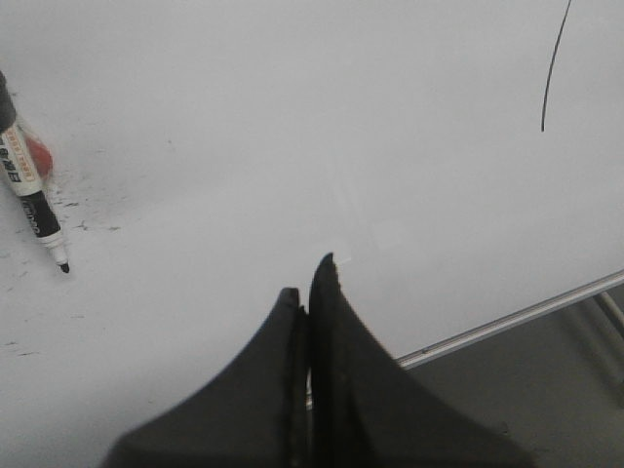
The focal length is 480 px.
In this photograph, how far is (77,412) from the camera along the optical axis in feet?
1.233

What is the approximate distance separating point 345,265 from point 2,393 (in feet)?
0.892

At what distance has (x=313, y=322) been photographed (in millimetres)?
112

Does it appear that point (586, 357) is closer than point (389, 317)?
No

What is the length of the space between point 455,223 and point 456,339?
0.424 feet

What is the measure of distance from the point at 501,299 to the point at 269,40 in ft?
1.093

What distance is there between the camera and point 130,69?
0.960ft

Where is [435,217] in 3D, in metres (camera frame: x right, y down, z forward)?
(0.105, 0.005, 0.409)

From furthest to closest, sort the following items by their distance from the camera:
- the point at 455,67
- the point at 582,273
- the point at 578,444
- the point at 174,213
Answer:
the point at 578,444 → the point at 582,273 → the point at 455,67 → the point at 174,213

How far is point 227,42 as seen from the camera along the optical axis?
0.996 feet

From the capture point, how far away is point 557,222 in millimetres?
454

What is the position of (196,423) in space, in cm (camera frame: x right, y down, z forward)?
(-1.5, 2.7, 6.2)

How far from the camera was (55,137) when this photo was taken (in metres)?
0.296

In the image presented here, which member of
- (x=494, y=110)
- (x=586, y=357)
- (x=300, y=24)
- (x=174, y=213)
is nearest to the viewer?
(x=300, y=24)

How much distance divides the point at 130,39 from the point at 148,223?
0.121m

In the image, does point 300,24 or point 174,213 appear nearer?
point 300,24

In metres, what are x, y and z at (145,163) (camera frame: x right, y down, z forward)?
(-0.111, -0.032, 0.318)

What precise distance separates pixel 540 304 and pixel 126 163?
16.39 inches

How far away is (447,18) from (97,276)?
0.307 meters

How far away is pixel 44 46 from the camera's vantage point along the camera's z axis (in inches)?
10.79

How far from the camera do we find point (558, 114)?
0.404m

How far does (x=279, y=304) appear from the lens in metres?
0.115

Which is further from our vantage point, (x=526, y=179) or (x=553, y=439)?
(x=553, y=439)
